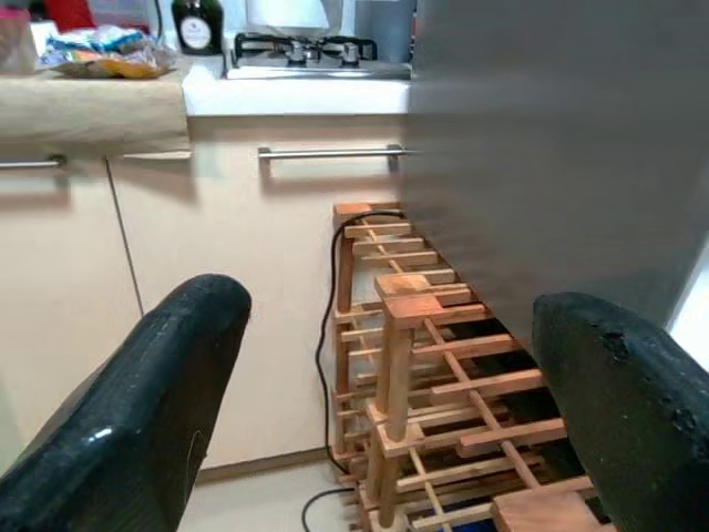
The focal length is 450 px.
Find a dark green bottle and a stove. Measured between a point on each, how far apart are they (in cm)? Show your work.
Dark green bottle: pixel (197, 17), depth: about 87.2 cm
Stove: pixel (255, 47), depth: about 77.1 cm
Difference in the image plane: about 17.2 cm
Depth difference = 87.2 - 77.1 = 10.1 cm
Straight-line distance = sqrt(difference in the image plane^2 + depth difference^2) = sqrt(17.2^2 + 10.1^2) = 19.9 cm
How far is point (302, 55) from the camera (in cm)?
65.4
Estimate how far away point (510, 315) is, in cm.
40.1
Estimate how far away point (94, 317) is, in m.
0.667
